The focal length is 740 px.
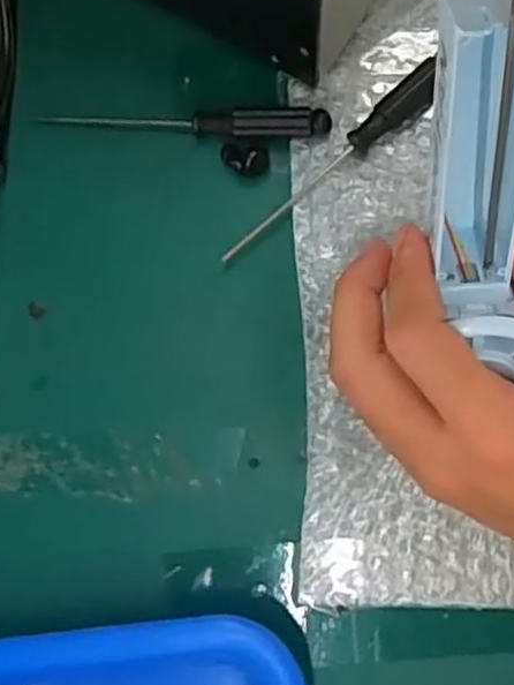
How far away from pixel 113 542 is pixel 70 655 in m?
0.042

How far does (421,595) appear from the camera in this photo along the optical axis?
0.952 ft

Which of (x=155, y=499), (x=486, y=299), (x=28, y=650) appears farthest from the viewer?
(x=155, y=499)

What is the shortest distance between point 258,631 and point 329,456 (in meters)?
0.066

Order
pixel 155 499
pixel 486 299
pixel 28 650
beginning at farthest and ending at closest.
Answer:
pixel 155 499 → pixel 28 650 → pixel 486 299

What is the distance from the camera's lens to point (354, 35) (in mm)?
318

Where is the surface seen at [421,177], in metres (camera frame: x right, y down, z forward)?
(0.070, -0.071, 0.304)

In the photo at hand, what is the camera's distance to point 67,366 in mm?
315

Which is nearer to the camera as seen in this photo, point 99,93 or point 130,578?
point 130,578

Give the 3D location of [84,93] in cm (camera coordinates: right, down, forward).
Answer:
(-8.0, -11.5, 33.7)

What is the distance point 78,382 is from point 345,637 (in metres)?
0.144

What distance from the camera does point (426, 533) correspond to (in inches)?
11.52

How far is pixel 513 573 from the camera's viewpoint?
0.945 ft

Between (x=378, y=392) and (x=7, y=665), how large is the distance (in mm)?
159

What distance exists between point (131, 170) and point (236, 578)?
17.4 cm

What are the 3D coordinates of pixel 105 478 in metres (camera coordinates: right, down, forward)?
(-0.059, 0.053, 0.308)

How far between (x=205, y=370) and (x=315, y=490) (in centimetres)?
6.5

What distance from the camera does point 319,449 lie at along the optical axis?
29.7cm

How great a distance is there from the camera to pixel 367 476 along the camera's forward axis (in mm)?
296

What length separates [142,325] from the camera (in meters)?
0.314

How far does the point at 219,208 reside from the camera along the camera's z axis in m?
0.318

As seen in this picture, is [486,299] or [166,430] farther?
[166,430]
